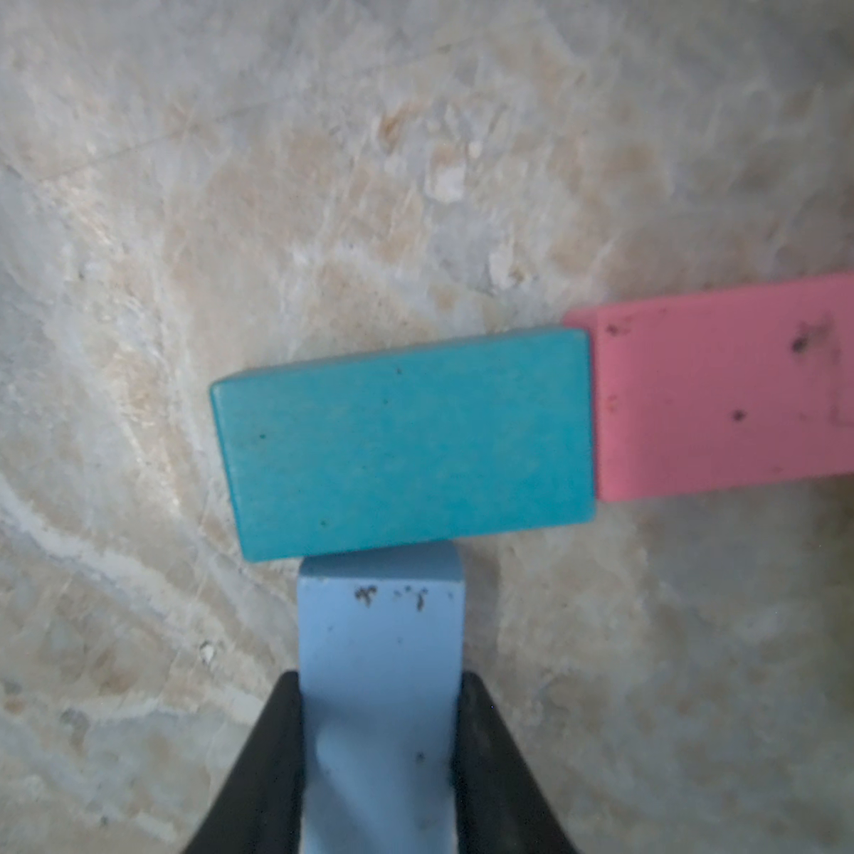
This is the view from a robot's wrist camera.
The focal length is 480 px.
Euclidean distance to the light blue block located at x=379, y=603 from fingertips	0.028m
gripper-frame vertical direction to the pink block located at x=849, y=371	up
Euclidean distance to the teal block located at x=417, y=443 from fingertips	0.052m
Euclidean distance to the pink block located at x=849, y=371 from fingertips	0.094m
